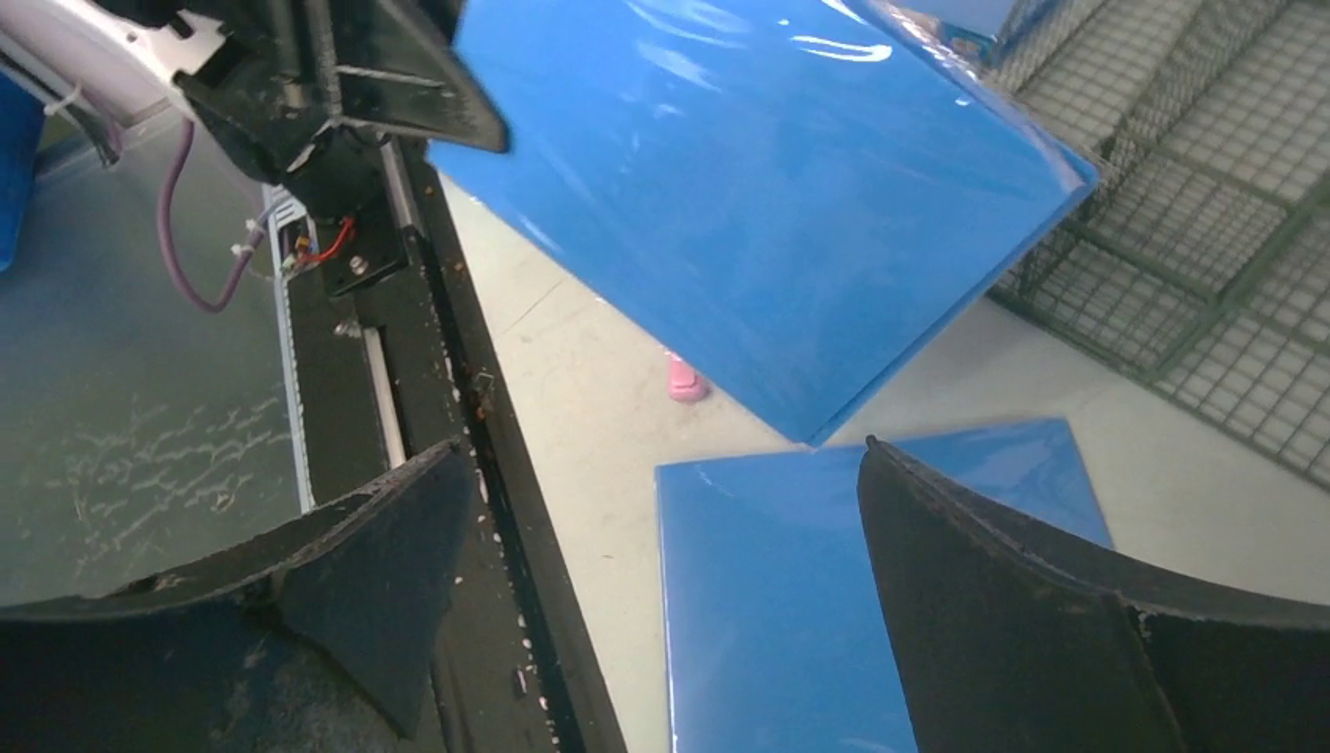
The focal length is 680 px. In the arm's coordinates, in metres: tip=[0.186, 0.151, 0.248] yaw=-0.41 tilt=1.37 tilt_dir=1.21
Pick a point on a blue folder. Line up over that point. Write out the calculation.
Blue folder: pixel (783, 665)
Going straight down, the gripper lands at: (779, 608)
Error right in the picture ≈ 0.000 m
Error up in the picture ≈ -0.027 m
Picture right, in the arm's axes = (cos(yaw), sin(yaw)) = (cos(-0.41), sin(-0.41)) = (0.917, -0.399)
Picture up, in the arm's axes = (-sin(yaw), cos(yaw)) = (0.399, 0.917)
Move = error right * picture right + error up * picture up = 0.000 * (0.917, -0.399) + (-0.027) * (0.399, 0.917) = (-0.011, -0.025) m
Goal = tip + move = (0.186, 0.151) + (-0.011, -0.025) = (0.175, 0.126) m
Length of the move = sqrt((-0.011)^2 + (-0.025)^2) = 0.027 m
Lined up before moving (within 0.02 m)? 0.027 >= 0.02, so no
